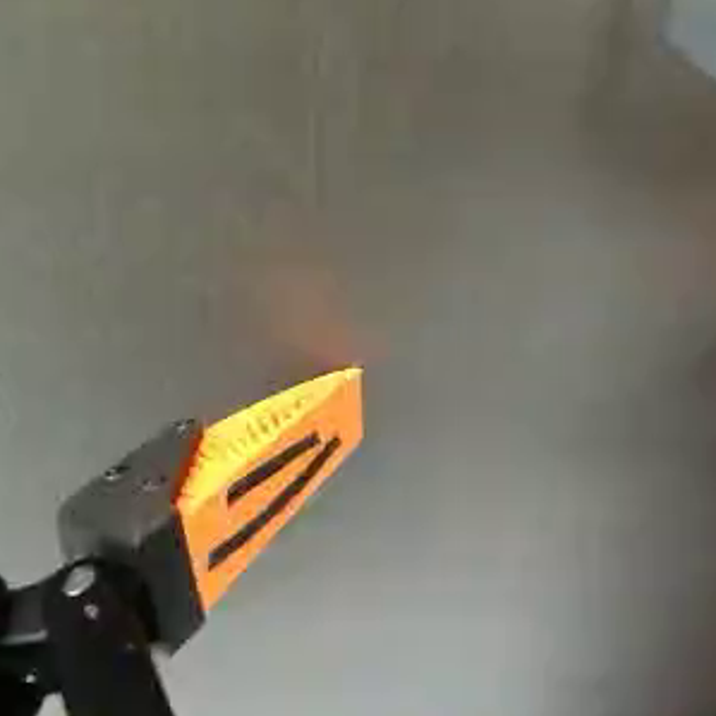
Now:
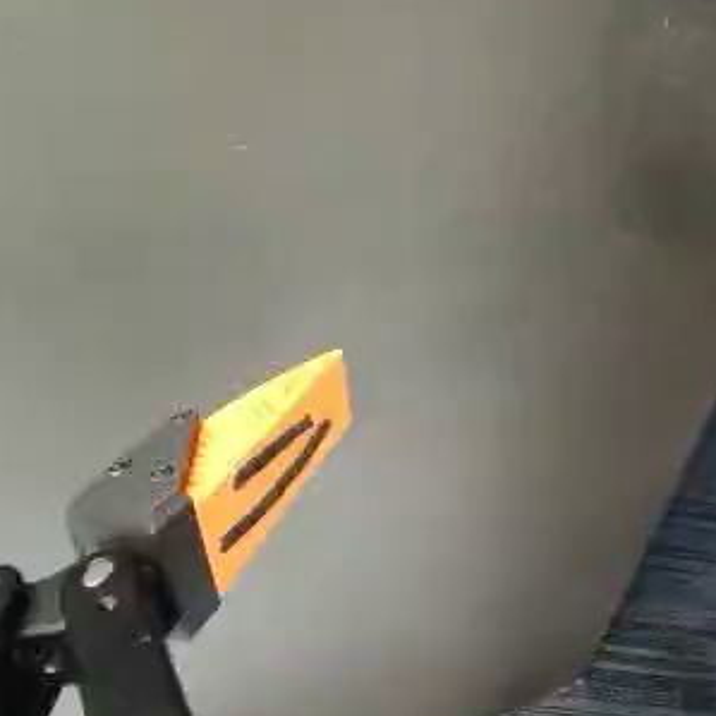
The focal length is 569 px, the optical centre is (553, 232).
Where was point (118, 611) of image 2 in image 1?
on the gripper
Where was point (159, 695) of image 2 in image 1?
on the gripper
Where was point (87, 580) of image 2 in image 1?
on the gripper
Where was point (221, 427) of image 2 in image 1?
moved
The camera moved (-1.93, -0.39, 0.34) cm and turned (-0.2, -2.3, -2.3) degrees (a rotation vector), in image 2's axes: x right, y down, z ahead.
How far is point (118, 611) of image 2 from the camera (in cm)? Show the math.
Match in image 1: it moves with the camera, so can't triangulate
Depth ≈ 9.5 cm
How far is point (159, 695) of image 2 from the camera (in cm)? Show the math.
Match in image 1: it moves with the camera, so can't triangulate
Depth ≈ 8.2 cm
